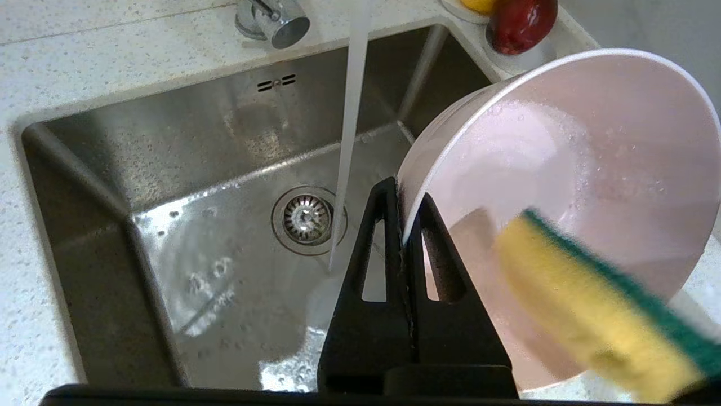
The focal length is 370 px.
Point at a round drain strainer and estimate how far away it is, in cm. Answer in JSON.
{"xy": [301, 217], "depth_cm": 57.4}
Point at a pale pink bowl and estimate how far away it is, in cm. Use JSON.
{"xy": [582, 141], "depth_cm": 16.3}
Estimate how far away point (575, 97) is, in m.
0.144
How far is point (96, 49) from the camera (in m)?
0.403
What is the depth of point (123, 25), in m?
0.425
